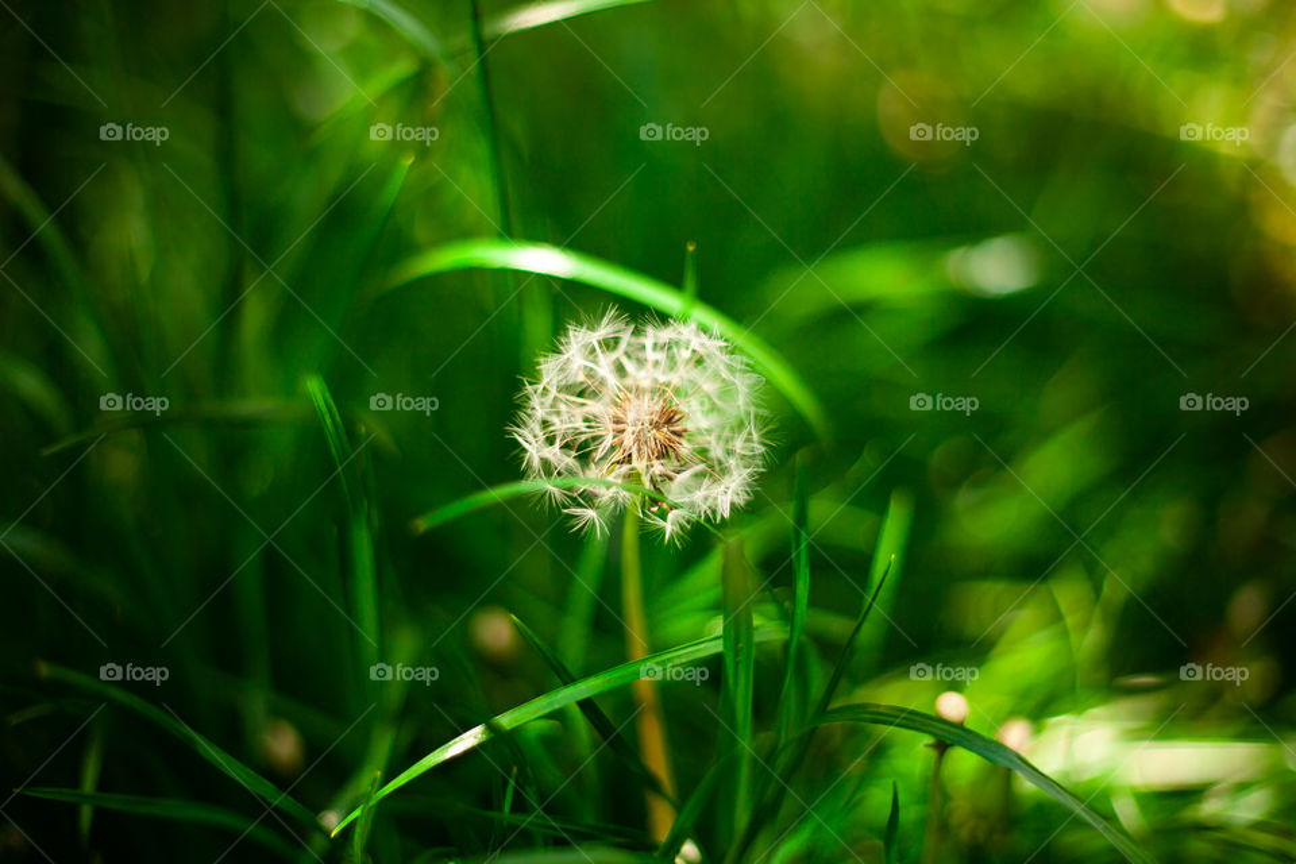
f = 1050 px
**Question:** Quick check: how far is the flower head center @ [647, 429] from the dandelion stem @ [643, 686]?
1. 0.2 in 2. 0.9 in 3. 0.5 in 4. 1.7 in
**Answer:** 4.

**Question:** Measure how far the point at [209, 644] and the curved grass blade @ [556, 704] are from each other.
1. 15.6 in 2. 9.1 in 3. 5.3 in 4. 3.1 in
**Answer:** 4.

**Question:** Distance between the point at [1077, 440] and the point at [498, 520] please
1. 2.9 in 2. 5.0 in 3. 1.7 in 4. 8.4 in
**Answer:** 2.

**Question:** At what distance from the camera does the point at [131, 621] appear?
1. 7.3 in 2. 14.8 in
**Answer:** 1.

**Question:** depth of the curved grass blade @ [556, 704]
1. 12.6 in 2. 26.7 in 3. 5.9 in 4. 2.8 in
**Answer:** 3.

